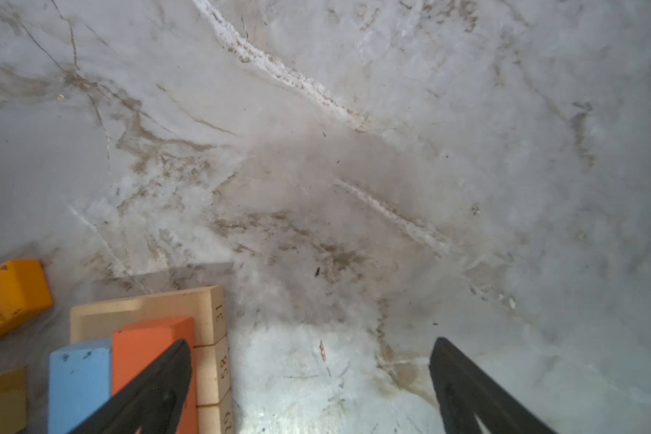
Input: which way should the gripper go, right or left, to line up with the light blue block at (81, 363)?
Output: left
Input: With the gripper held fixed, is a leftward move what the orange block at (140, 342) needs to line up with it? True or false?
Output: false
